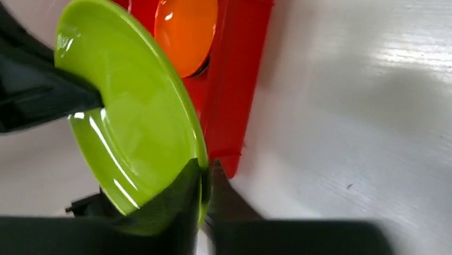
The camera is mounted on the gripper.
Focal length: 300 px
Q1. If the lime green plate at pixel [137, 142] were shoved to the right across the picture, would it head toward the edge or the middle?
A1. the middle

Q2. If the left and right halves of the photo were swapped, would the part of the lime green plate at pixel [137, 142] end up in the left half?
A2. no

